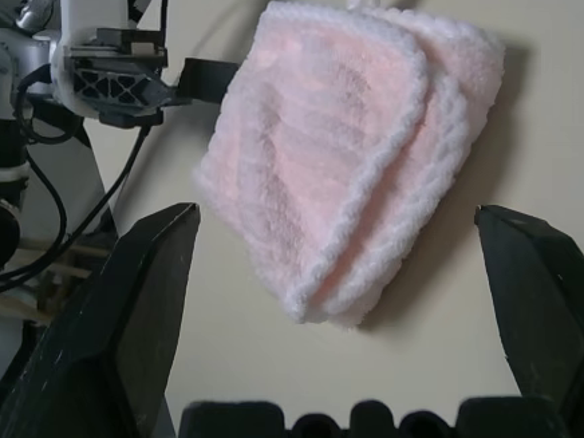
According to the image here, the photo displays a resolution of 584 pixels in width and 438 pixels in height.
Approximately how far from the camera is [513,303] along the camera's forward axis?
102mm

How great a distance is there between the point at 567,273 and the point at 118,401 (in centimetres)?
7.4

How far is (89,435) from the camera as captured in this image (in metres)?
0.077

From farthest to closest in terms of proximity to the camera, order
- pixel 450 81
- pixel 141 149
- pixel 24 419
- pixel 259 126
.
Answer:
1. pixel 141 149
2. pixel 259 126
3. pixel 450 81
4. pixel 24 419

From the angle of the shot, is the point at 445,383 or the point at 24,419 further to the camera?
the point at 445,383

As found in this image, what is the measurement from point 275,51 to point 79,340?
0.201m

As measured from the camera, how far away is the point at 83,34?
1.079ft

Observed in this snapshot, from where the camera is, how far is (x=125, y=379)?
0.080 metres

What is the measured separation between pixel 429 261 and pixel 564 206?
0.050 m

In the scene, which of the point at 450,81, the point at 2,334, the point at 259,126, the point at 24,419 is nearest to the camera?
the point at 24,419

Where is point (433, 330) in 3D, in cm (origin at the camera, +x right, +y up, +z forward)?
(4.8, -3.7, 18.2)

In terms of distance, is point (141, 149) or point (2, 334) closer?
point (141, 149)

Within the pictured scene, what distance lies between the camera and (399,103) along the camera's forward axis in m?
0.175

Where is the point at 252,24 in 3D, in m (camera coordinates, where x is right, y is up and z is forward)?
(-0.031, 0.149, 0.392)

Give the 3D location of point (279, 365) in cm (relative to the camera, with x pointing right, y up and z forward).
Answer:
(-0.6, -6.3, 23.4)

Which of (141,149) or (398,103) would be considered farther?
(141,149)

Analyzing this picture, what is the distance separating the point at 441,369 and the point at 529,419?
11.8cm

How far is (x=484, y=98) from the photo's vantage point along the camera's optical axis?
0.170 meters

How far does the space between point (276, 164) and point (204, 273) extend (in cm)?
12.1

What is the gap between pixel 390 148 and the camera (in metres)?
0.166

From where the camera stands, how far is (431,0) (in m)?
0.242

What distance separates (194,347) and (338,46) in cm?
17.5

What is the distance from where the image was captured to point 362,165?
17.0 cm
